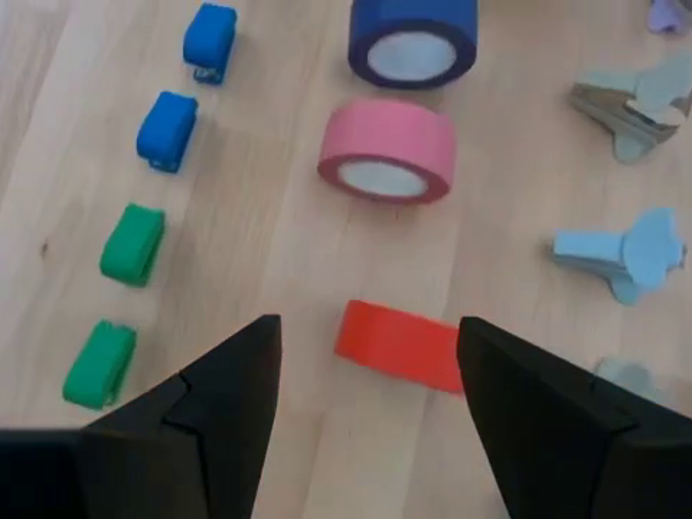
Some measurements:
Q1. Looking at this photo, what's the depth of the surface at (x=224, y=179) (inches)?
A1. roughly 9.5 inches

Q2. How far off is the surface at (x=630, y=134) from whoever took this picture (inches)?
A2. roughly 10.0 inches

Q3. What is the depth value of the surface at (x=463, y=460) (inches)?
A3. roughly 9.1 inches

